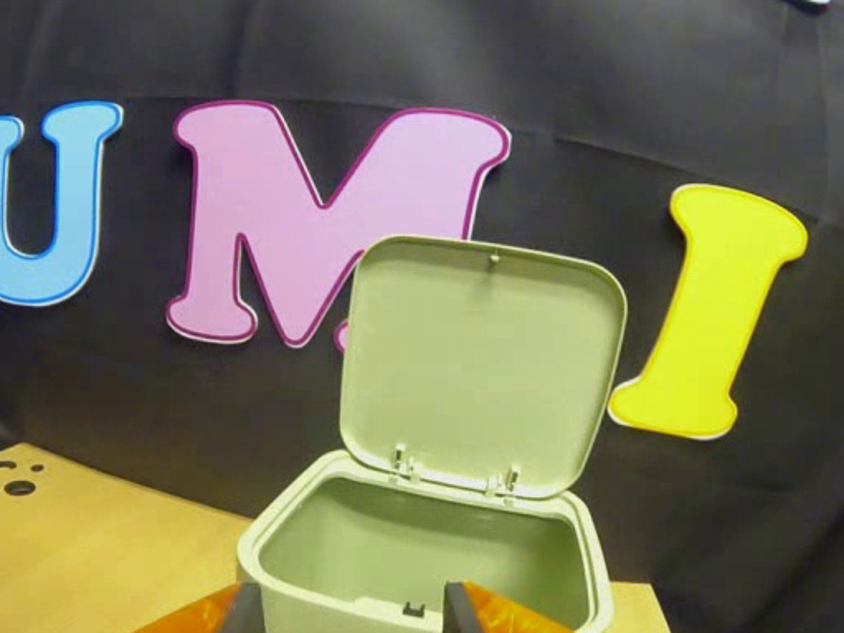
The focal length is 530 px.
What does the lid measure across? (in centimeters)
around 18.7 cm

